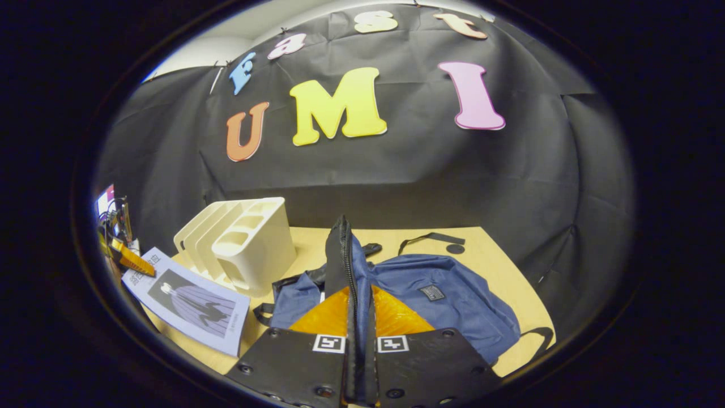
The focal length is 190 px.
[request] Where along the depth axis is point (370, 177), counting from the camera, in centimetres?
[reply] 60.4cm.
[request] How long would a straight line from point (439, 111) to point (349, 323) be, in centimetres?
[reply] 64.7cm.
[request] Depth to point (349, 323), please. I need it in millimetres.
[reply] 87mm.
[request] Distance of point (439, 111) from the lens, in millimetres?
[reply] 460mm.
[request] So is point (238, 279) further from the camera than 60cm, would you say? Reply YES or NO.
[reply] NO.
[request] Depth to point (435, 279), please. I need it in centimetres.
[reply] 33.4cm.
